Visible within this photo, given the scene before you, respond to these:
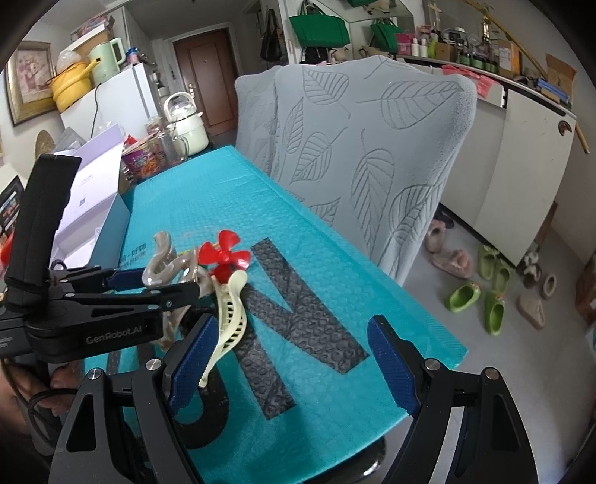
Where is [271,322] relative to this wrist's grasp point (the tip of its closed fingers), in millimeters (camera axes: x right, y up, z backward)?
(-19, -22, -60)

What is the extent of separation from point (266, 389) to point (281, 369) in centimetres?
2.0

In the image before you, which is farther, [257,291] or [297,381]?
[257,291]

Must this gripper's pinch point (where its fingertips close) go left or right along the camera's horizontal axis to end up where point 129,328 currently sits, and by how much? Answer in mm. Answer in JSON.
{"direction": "left", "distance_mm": 84}

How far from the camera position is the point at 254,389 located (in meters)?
0.15

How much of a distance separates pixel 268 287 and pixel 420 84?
1.092 feet

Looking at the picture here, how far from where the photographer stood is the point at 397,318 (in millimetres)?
160

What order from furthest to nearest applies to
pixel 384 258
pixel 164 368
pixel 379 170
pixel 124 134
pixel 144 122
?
1. pixel 144 122
2. pixel 124 134
3. pixel 384 258
4. pixel 379 170
5. pixel 164 368

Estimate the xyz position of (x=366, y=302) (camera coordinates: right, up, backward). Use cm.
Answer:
(6.0, -4.0, -17.8)

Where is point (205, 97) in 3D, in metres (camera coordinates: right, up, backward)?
(-1.451, 2.582, -2.938)

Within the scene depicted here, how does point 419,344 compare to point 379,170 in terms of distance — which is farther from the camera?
point 379,170

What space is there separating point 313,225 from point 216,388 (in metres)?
0.19

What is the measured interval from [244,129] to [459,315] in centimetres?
128.2

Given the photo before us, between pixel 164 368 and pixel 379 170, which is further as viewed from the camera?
pixel 379 170

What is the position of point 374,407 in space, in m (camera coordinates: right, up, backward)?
(0.054, -0.101, -0.120)

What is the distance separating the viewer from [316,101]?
383 millimetres

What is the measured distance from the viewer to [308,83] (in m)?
0.38

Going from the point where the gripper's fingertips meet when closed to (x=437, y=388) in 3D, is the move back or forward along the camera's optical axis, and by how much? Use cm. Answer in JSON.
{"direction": "back", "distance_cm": 7.4}

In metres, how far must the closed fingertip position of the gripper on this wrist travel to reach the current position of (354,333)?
0.06

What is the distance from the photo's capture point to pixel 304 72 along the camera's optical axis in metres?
0.38

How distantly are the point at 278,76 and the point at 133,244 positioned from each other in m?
0.46

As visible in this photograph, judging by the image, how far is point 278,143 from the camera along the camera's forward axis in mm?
501

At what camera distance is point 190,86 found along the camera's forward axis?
2.71 metres

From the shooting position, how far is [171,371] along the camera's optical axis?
65 millimetres

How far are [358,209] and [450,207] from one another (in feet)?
4.16

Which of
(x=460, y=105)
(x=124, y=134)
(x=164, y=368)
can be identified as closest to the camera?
(x=164, y=368)

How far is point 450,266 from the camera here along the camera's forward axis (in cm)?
99.7
